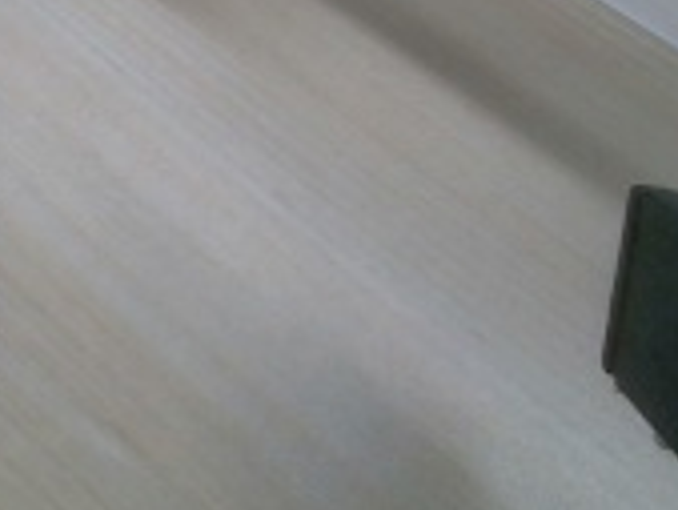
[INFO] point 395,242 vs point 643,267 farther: point 395,242
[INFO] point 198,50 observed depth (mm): 159
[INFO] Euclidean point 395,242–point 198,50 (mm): 51
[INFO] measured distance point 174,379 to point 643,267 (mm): 74
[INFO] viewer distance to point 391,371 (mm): 145
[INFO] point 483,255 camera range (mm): 153
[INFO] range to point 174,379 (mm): 140
